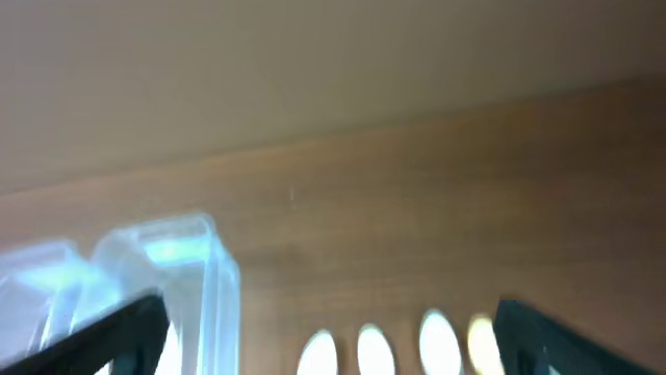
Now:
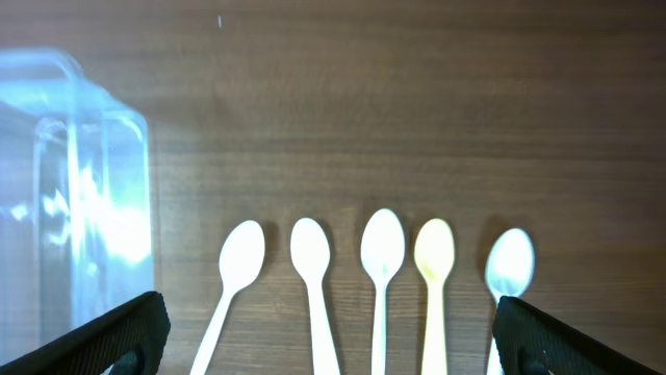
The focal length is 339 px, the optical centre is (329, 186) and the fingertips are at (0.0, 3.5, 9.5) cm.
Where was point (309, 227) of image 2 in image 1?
[373, 339]
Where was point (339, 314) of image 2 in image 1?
out of view
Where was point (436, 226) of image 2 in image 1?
[482, 327]
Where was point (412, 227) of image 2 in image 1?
[461, 330]
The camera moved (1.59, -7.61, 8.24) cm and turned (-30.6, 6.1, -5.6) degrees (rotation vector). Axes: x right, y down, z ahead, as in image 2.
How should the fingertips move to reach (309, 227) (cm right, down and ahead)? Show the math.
Same point in image 1: (373, 339)
Lens distortion: small
Corrected for the turn = (373, 339) rotated by (30.6, -6.1, 5.6) degrees = (329, 150)
Shift in y = 150 − 227 = -77 px
Pixels from centre = 150 − 186 = -36 px
Depth = (focal length × move down − pixels from centre × move ahead) / shift = (339 × (-7.61) − (-36) × 8.24) / (-77) = (-2579.79 − (-296.64)) / (-77) = -2283.15 / (-77) = 29.7 cm
Right of the camera = (x − centre x) × depth / focal length = (309 − 329) × 29.7 / 339 = -1.8 cm
Down from the camera = (y − centre y) × depth / focal length = (227 − 186) × 29.7 / 339 = 3.6 cm
From the fingertips = (right, down, depth) − fingertips = (-1.8, 3.6, 29.7) − (0.0, 3.5, 9.5) = (-1.8, 0.1, 20.2) cm
Between the fingers? no
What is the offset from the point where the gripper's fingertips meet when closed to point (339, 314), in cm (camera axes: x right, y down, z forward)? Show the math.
Same point in image 1: out of view, so can't triangulate
Estimated depth ≈ 29.8 cm
Right of the camera = (x − centre x) × depth / focal length = (339 − 329) × 29.8 / 339 = 0.9 cm
Down from the camera = (y − centre y) × depth / focal length = (314 − 186) × 29.8 / 339 = 11.3 cm
From the fingertips = (right, down, depth) − fingertips = (0.9, 11.3, 29.8) − (0.0, 3.5, 9.5) = (0.9, 7.8, 20.3) cm
Between the fingers? no
